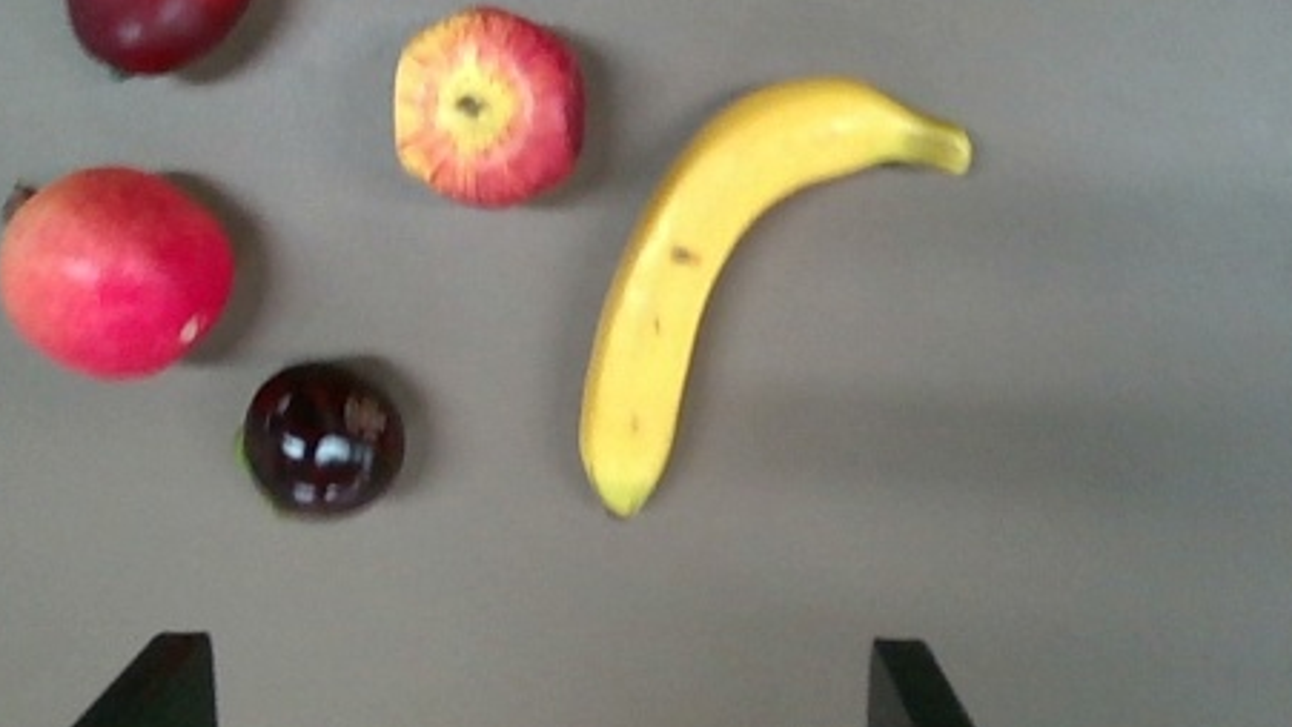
To get to the banana in this view, which way must the small dark fruit at (325, 436) slide, left or right? Answer: right
Consider the banana. Is the apple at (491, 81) to its right or its left in the image? Answer: left
For grasp planning: is the width of the apple more than 2 in? Yes or no? Answer: yes
Is the small dark fruit at (325, 436) too wide to fit between the fingers when they open to 3.2 in? Yes or no? Answer: no
In the image, should the small dark fruit at (325, 436) move up or down to reach the apple? Answer: up
